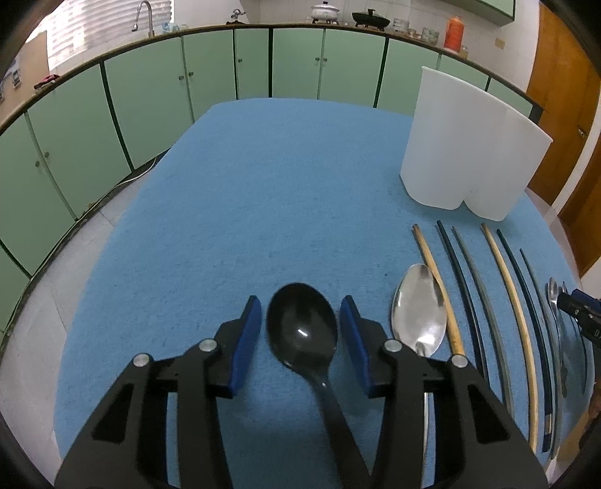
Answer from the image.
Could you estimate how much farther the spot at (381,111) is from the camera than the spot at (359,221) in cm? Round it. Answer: ~20 centimeters
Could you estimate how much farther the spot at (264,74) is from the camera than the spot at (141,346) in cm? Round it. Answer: ~144 centimeters
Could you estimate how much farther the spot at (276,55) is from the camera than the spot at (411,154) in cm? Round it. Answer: ~124 centimeters
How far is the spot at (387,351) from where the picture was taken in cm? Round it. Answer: ~7 centimeters
